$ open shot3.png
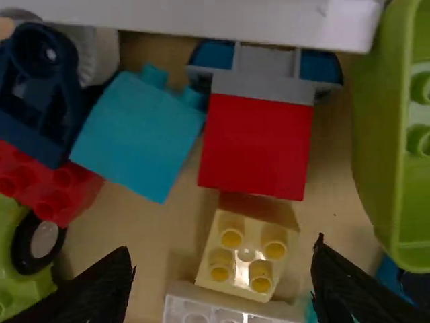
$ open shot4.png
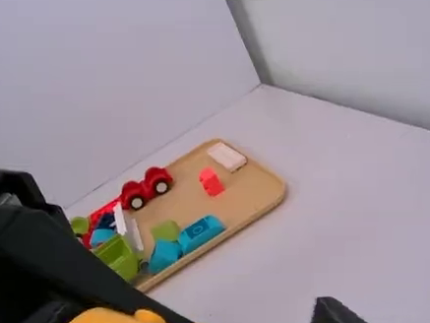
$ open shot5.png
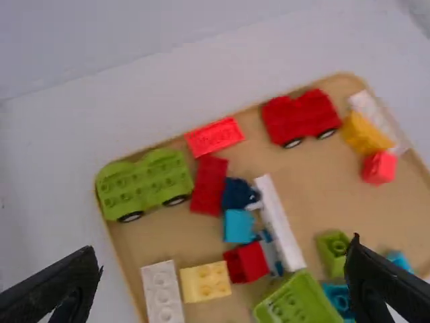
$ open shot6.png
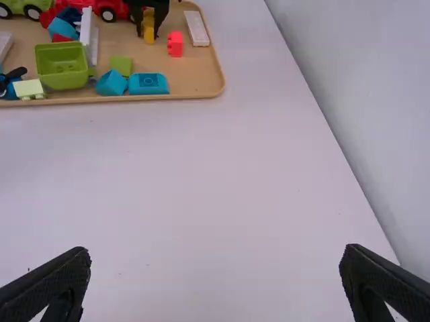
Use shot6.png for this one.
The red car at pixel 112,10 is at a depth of 47.9 centimeters.
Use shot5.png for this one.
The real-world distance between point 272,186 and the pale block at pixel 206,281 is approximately 11.5 centimeters.
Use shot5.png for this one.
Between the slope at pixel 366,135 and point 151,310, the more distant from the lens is the slope at pixel 366,135.
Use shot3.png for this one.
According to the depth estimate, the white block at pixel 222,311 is 12.5 centimeters from the camera.
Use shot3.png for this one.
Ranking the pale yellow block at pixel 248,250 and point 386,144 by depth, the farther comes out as the pale yellow block at pixel 248,250.
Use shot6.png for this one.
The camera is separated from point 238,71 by 50.0 centimeters.
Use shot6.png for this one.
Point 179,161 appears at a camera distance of 38.0 centimeters.
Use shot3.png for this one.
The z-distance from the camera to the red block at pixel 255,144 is 8.0 centimeters.
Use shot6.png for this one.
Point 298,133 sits 45.4 centimeters from the camera.
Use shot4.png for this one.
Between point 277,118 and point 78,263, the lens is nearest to point 78,263.
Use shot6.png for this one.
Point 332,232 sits 37.3 centimeters from the camera.
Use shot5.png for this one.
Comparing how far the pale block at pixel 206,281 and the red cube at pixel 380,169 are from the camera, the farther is the red cube.
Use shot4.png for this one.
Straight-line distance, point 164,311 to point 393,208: 36.8 centimeters.
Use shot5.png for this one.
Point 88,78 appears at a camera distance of 34.2 centimeters.
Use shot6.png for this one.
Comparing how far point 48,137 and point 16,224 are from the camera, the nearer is point 16,224.
